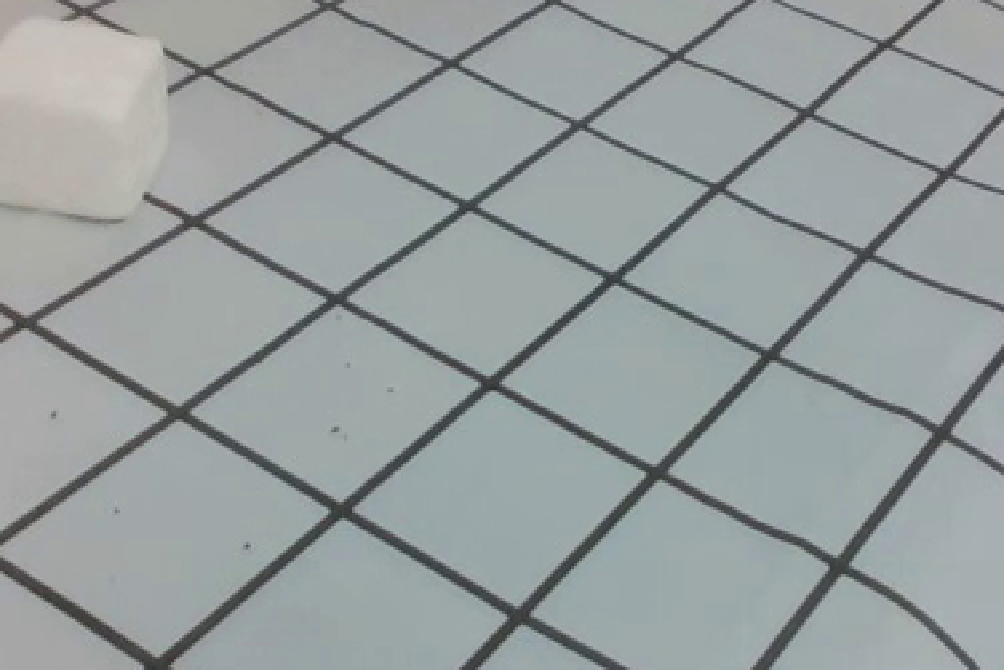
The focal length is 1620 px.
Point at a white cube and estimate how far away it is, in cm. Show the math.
Pixel: (68, 100)
Edge pixels: (54, 209), (84, 22)
Apparent size = sqrt((84 - 54)^2 + (209 - 22)^2) = 189 px
True size: about 4.3 cm
Distance = focal length * true size / apparent size = 1620 * 4.3 / 189 = 36.9 cm
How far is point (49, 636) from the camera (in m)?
0.28
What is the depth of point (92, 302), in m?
0.34
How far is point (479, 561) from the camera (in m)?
0.30
